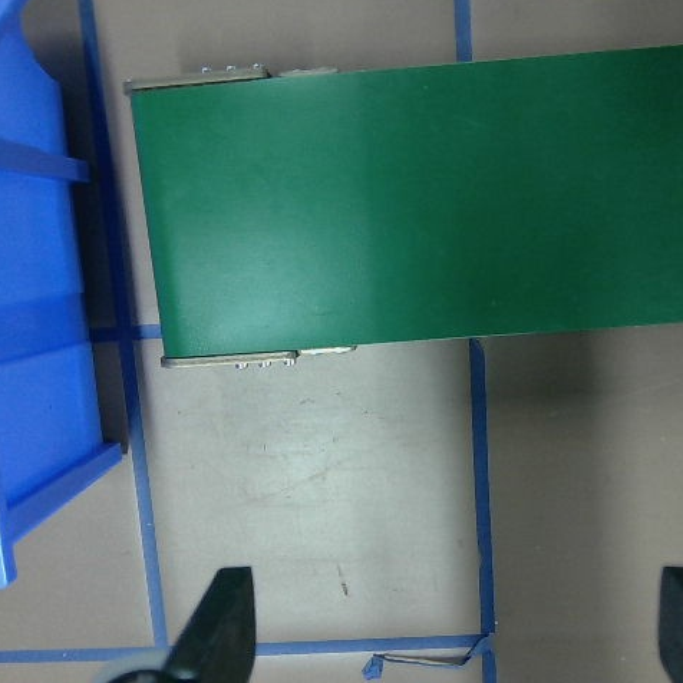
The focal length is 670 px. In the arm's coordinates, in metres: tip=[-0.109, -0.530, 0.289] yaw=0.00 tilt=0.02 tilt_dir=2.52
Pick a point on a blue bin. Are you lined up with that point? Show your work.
Blue bin: pixel (26, 446)
Going straight down, the gripper lands at: (440, 381)
Error right in the image ≈ -0.234 m
Error up in the image ≈ -0.017 m
Image right, in the arm's axes = (cos(yaw), sin(yaw)) = (cos(0.00), sin(0.00)) = (1.000, 0.000)
Image up, in the arm's axes = (-sin(yaw), cos(yaw)) = (0.000, 1.000)
Move = error right * image right + error up * image up = -0.234 * (1.000, 0.000) + (-0.017) * (0.000, 1.000) = (-0.234, -0.017) m
New position = tip + move = (-0.109, -0.530) + (-0.234, -0.017) = (-0.343, -0.547) m
Distance to move = sqrt((-0.234)^2 + (-0.017)^2) = 0.235 m
Lined up (within 0.02 m)? 0.235 >= 0.02, so no
